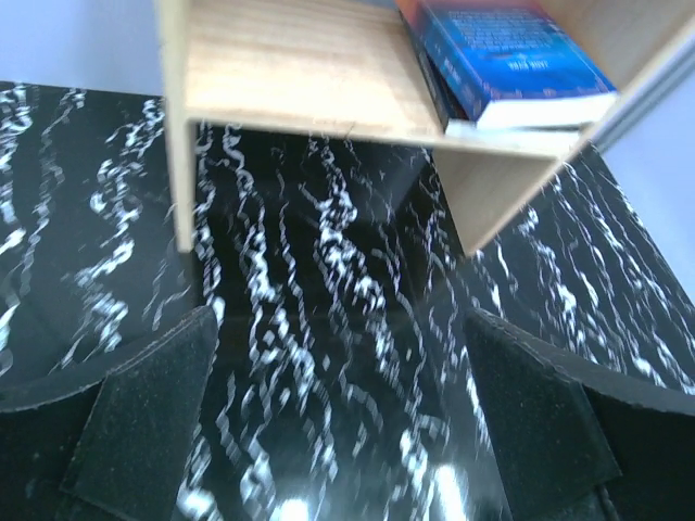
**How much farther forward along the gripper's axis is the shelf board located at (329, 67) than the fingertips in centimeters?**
Approx. 31.1 cm.

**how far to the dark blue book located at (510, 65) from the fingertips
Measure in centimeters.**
Approx. 32.5 cm.

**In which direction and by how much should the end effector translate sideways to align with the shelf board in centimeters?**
1.8 cm to the left.

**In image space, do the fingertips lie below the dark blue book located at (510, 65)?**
Yes.

